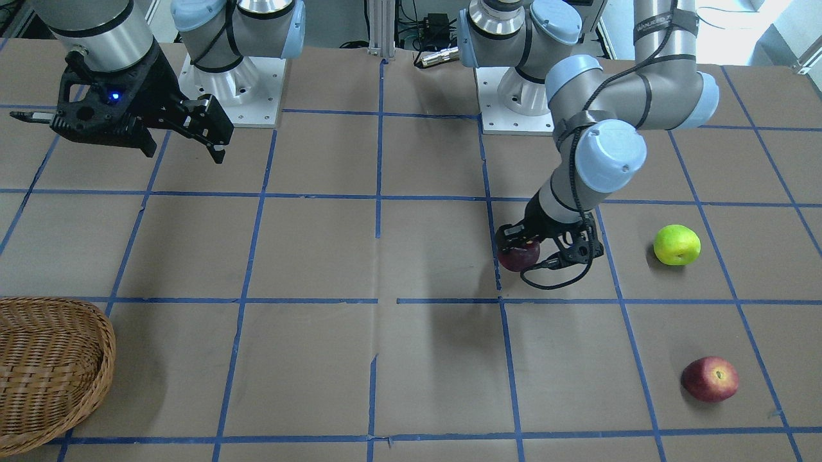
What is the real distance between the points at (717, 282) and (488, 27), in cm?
69.3
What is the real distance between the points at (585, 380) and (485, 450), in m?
0.22
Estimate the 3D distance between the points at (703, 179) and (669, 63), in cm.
58.2
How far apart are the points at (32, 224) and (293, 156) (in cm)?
53.2
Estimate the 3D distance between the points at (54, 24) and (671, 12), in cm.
67.1
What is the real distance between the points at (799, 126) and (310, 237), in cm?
124.9
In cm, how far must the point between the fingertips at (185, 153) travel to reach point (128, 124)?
17.4
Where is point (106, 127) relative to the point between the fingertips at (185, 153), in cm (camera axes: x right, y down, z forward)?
1.8, 0.9, -17.9
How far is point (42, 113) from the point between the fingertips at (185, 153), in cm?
18.0
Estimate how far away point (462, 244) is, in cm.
92.4
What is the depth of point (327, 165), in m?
1.01
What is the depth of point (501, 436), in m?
0.74
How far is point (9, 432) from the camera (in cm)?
69.4
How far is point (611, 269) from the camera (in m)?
0.91
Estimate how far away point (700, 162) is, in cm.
106.6
